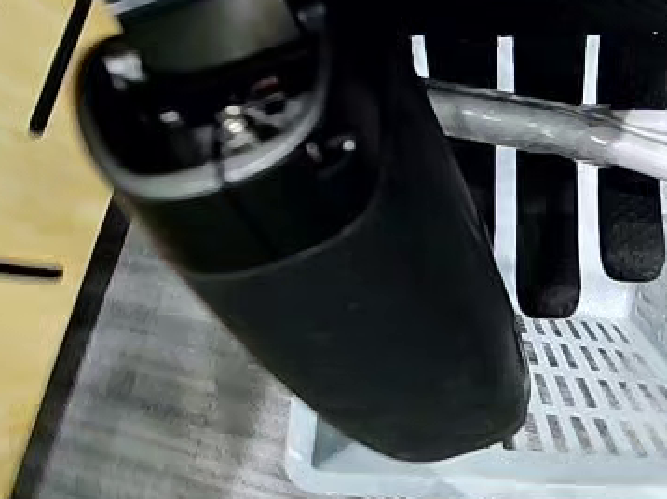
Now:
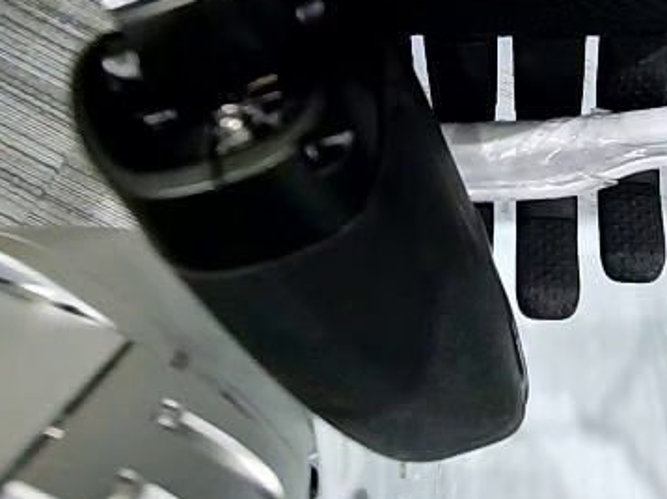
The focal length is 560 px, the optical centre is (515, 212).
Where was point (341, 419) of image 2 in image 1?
on the gripper
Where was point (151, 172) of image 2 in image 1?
on the gripper
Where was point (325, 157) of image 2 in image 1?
on the gripper
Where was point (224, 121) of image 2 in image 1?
on the gripper
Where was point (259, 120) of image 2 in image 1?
on the gripper
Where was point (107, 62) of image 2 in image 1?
on the gripper
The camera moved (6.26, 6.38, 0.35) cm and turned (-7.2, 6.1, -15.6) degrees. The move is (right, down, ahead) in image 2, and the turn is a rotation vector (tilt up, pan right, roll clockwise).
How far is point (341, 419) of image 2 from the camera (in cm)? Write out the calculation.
Match in image 1: it moves with the camera, so can't triangulate
Depth by eye: about 7.9 cm
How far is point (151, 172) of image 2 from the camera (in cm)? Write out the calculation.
Match in image 1: it moves with the camera, so can't triangulate
Depth by eye: about 5.0 cm
